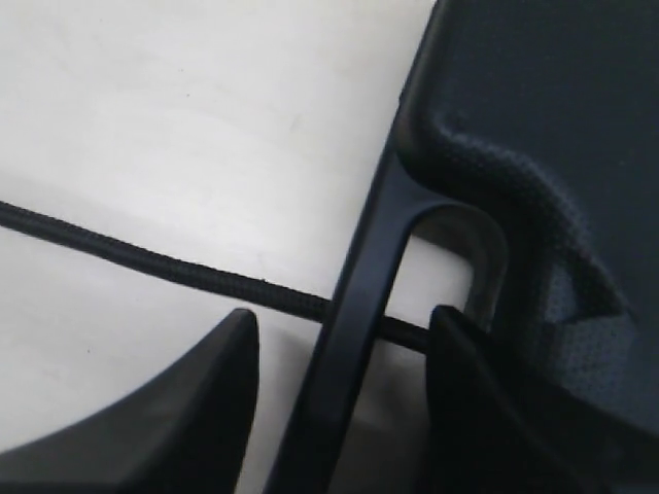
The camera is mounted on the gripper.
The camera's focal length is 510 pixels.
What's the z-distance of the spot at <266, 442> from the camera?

16 cm

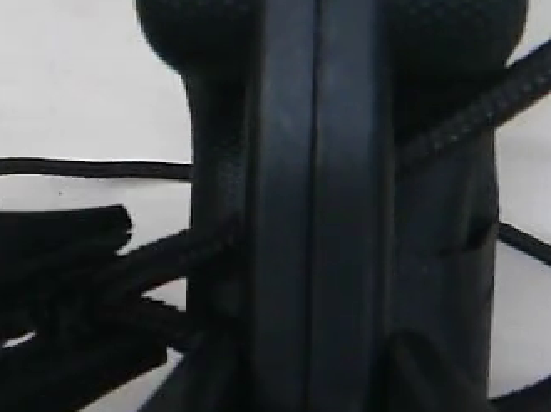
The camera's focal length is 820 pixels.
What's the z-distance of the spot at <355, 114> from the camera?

11 cm

